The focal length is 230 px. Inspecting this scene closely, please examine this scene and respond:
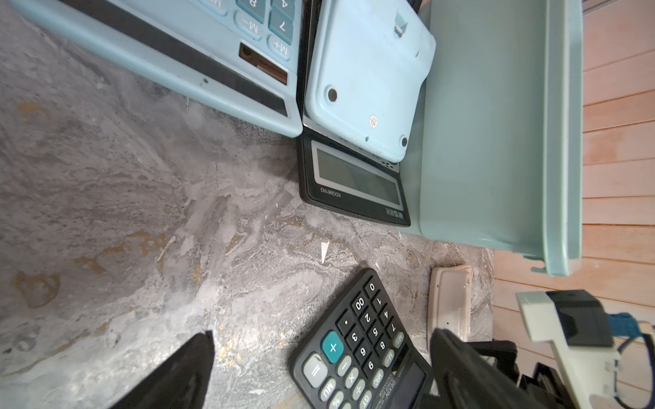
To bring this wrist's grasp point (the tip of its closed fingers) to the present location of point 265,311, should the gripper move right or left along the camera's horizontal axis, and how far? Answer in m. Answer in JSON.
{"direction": "left", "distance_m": 0.042}

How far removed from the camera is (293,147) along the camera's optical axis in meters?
0.18

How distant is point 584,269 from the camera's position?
47.7 centimetres

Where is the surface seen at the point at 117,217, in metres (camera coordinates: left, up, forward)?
(0.105, -0.004, 0.118)

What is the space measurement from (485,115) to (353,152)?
107 mm

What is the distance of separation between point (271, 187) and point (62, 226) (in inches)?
4.26

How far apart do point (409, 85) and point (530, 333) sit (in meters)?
0.21

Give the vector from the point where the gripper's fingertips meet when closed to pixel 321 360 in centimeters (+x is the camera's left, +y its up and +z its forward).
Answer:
(0.0, -7.0, 9.9)

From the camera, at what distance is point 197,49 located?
0.12 meters

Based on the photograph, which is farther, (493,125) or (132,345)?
(493,125)

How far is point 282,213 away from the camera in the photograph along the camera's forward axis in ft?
0.59

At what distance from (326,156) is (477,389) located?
142mm

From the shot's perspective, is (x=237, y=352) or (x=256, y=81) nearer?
(x=256, y=81)

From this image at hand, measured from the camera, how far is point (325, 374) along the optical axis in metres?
0.20

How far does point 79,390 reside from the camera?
0.357 feet

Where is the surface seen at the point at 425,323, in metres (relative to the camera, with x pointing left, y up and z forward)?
(-0.149, -0.153, 0.327)

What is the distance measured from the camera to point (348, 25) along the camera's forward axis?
155 millimetres

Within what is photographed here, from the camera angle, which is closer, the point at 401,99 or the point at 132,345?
the point at 132,345

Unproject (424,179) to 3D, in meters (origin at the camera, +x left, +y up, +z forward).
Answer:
(-0.101, 0.027, 0.224)

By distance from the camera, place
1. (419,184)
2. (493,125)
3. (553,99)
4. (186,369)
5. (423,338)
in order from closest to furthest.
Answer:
(186,369), (553,99), (493,125), (419,184), (423,338)

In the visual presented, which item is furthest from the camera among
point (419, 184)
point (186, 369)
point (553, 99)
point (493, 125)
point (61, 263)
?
point (419, 184)

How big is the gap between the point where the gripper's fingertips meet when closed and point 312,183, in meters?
0.09

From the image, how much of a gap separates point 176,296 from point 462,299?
0.36 metres

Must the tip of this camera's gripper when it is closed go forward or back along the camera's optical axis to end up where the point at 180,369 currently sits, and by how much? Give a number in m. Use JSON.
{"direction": "back", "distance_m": 0.020}

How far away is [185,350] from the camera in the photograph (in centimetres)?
8.3

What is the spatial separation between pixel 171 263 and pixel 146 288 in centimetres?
1.6

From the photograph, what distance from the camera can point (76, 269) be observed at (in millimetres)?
108
